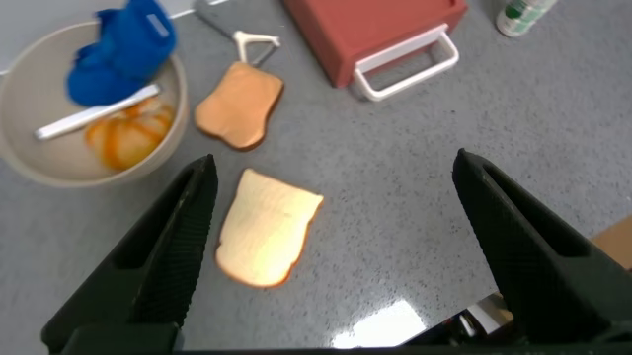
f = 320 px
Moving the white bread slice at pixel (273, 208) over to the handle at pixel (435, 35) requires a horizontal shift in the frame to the right.
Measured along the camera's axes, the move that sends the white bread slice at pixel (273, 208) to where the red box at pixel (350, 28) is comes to 9.9 centimeters to the right, 23.5 centimeters up and 1.6 centimeters forward.
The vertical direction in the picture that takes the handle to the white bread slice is down.
